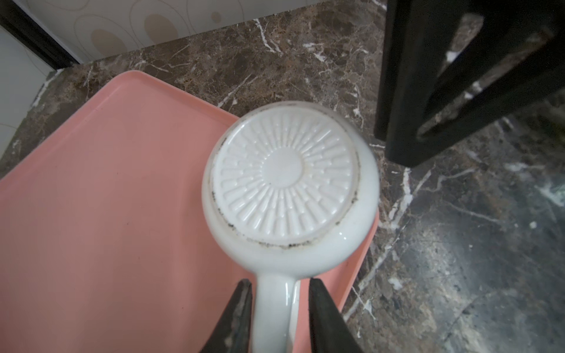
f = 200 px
axial distance tip to the pink tray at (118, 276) (metres): 0.062
fingertip centering move for the white mug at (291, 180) (metres; positive means right and up): 0.006, 0.043
the pink tray L-R distance from jaws (metres; use signs: + is right): -0.144
